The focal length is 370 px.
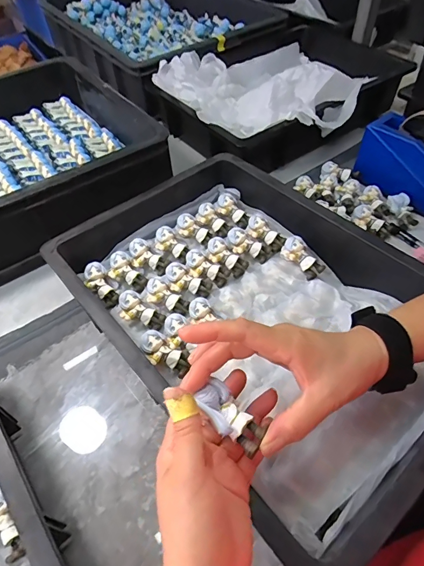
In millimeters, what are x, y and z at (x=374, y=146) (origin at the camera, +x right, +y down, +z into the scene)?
(244, -204, 561)

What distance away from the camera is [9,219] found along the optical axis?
1.623 feet

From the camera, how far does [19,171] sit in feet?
2.041

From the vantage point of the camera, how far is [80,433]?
39.6cm

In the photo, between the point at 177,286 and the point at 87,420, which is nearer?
the point at 87,420

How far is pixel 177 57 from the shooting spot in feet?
2.185

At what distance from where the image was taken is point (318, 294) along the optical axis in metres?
0.456

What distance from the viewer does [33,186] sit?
48.6cm

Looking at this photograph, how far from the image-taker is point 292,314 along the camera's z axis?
1.455ft

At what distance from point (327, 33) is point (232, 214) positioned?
18.58 inches

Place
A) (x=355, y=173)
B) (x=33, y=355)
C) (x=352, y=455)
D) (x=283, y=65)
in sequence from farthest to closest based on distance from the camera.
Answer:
(x=283, y=65), (x=355, y=173), (x=33, y=355), (x=352, y=455)

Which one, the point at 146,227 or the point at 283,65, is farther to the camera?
the point at 283,65

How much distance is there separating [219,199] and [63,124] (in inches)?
14.74

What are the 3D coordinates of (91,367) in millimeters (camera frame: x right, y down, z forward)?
(-147, 103, 449)

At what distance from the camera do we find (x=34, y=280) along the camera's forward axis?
1.756 ft

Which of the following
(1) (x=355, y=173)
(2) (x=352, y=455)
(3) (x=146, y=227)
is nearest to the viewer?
(2) (x=352, y=455)

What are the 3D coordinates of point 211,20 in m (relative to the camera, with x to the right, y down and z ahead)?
(-0.002, -0.630, 0.910)

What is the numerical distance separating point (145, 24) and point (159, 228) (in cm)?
71.6

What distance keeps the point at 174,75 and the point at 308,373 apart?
633 millimetres

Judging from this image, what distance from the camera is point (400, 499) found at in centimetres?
26.1

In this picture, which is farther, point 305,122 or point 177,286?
point 305,122

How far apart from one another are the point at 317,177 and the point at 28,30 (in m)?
1.991

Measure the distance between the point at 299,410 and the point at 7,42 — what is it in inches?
96.50
